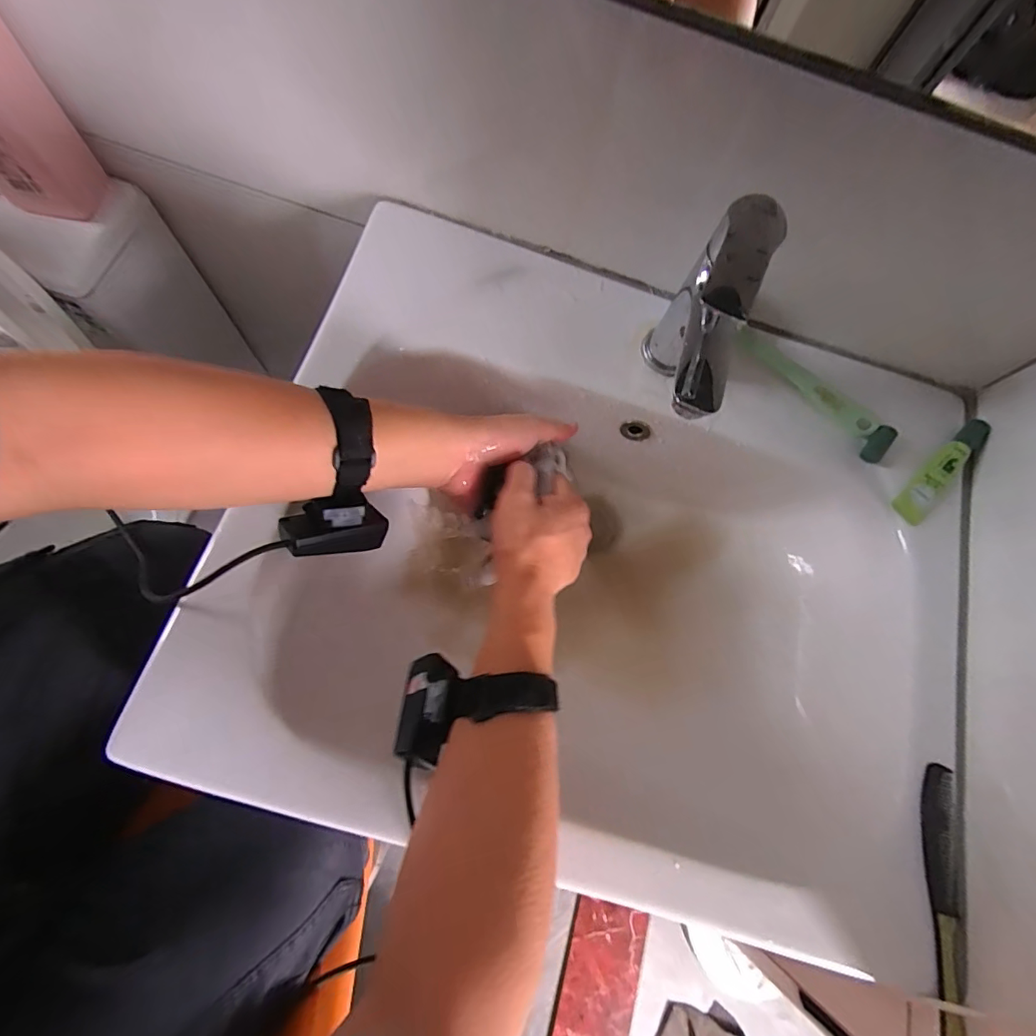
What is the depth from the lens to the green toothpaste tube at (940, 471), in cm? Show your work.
Edges: (984, 420), (902, 519)
Real size parallel to the image plane ≈ 11.8 cm
Size in pixels = √((984 - 902)² + (519 - 420)²) = 129 px
Focal length ≈ 490 px
Distance from the camera = focal length · real size / size in pixels = 490 · 11.8 / 129 = 44.8 cm
